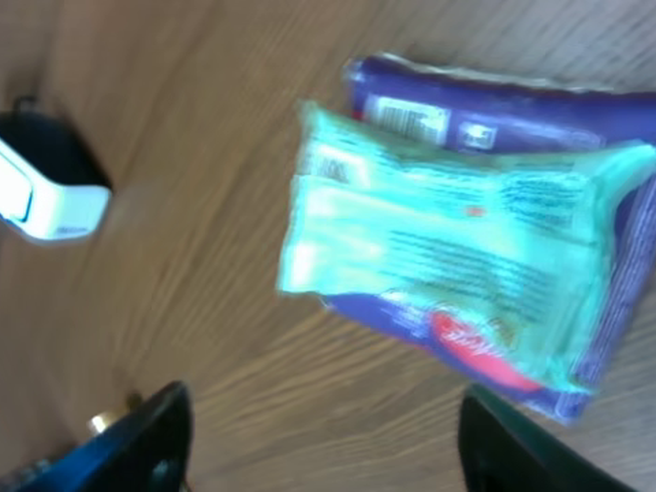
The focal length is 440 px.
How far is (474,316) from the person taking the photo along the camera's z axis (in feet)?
0.595

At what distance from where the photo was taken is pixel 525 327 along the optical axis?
0.568 feet

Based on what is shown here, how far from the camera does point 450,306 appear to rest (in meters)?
0.187

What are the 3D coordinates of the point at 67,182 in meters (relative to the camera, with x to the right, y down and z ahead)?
(-0.240, -0.059, 0.403)

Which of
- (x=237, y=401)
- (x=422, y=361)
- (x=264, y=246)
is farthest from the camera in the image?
(x=237, y=401)

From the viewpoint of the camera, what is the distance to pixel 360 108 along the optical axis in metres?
0.211

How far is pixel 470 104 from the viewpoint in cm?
18.4

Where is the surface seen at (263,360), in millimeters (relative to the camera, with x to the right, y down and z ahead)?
(-54, 95, 370)

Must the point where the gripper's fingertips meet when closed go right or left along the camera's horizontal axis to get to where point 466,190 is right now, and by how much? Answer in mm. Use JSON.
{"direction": "right", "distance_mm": 57}

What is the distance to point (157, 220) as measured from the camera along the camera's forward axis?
0.406 meters

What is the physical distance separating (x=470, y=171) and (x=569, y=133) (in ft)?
0.123

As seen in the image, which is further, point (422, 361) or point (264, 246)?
point (264, 246)

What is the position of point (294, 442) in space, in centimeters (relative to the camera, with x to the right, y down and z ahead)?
(-2.8, 16.7, 37.6)

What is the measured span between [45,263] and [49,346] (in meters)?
0.166

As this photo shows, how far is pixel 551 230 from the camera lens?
16.5cm

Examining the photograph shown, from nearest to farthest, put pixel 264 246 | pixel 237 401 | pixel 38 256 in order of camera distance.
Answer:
pixel 264 246
pixel 237 401
pixel 38 256

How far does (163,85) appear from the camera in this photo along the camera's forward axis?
34.8 cm

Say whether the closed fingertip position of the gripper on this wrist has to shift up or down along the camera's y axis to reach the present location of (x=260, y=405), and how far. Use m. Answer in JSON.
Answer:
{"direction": "down", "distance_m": 0.106}

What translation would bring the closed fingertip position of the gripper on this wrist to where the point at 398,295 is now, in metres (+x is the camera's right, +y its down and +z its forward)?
(0.033, -0.012, 0.106)

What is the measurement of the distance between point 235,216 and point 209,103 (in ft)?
0.280

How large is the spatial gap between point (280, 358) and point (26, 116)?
341 mm

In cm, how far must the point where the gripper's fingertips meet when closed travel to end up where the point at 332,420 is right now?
26.4

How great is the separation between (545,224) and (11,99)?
1.769ft

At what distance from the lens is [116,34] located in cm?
36.5

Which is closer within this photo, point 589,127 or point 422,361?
point 589,127

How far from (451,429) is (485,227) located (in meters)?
0.158

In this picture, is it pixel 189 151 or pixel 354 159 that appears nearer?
pixel 354 159
